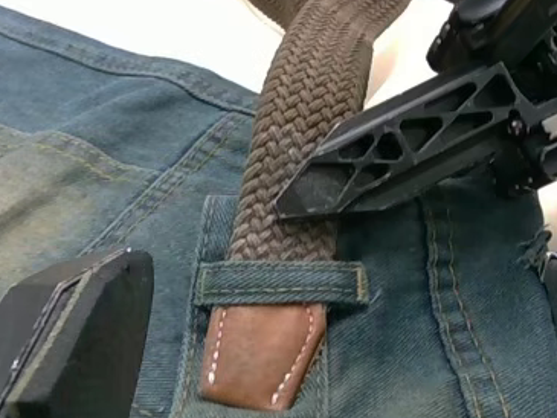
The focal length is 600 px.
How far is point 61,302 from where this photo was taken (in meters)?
0.072

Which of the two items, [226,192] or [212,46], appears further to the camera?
[212,46]

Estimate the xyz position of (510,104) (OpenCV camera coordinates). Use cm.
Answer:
(6.3, -2.9, 16.6)

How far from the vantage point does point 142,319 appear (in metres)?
0.094

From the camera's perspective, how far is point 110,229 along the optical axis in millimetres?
226

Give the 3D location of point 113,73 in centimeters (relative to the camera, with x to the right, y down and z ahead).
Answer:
(-8.2, -6.7, 31.0)

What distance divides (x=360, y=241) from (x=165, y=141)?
0.352 feet

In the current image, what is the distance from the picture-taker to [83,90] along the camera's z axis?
0.302 meters

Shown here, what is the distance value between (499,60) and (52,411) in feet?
0.487

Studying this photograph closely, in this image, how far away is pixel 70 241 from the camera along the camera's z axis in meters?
0.222

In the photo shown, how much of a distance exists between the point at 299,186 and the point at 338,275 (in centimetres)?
2.9

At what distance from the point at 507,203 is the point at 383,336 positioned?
0.074 m

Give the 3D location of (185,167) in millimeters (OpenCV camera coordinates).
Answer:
(-39, -17, 253)

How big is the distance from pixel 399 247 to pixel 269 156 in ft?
0.175

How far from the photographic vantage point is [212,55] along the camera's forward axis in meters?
0.333

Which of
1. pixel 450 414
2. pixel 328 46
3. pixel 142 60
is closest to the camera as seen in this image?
pixel 450 414

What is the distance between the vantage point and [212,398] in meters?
0.164

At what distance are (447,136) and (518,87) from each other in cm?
2.5

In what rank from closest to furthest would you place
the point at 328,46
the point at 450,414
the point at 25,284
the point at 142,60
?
the point at 25,284 < the point at 450,414 < the point at 328,46 < the point at 142,60

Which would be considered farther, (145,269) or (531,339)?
(531,339)

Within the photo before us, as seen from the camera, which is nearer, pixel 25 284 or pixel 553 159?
pixel 25 284

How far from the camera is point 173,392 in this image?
17.0 cm

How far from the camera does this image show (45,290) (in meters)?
0.074
